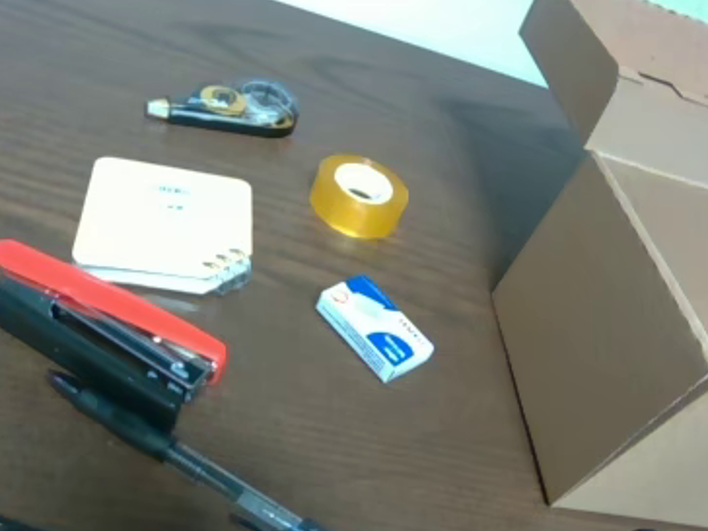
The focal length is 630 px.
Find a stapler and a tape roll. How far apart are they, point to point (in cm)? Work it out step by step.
Stapler: pixel (141, 354), depth ≈ 24.3 cm
Tape roll: pixel (360, 195), depth ≈ 35.7 cm
Difference in the image plane ≈ 12.6 cm
Depth difference = 35.7 − 24.3 = 11.4 cm
Straight-line distance = √(difference in the image plane² + depth difference²) = √(12.6² + 11.4²) = 17.0 cm
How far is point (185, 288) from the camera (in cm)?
29.0
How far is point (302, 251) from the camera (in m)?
0.34
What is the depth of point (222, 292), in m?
0.30
